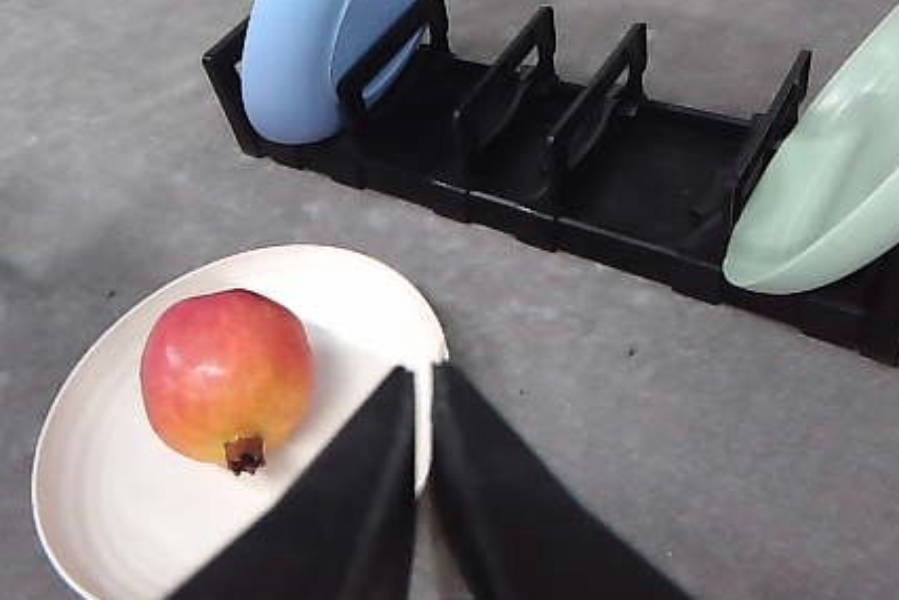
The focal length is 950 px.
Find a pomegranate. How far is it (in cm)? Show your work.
Location: (226, 361)
Edge pixels: (197, 457), (254, 294)
Size in pixels = √((254 - 197)² + (457 - 294)²) = 173 px
Actual size ≈ 7.5 cm
Distance = focal length · actual size / size in pixels = 950 · 7.5 / 173 = 41.2 cm
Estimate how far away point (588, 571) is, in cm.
6.8
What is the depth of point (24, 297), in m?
0.57
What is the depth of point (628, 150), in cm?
54.6
